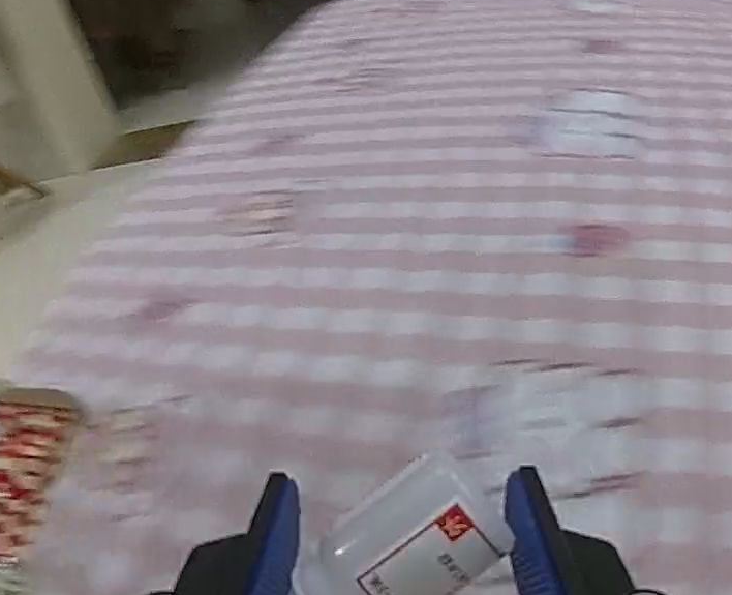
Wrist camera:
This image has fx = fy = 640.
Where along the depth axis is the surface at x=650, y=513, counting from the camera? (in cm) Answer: 16.4 cm
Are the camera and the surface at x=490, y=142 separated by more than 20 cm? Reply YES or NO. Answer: YES
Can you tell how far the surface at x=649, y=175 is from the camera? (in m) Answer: 0.278 m
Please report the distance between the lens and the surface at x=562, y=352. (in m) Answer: 0.216 m
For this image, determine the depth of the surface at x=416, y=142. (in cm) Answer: 34.6 cm
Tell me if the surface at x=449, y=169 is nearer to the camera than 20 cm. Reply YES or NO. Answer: NO
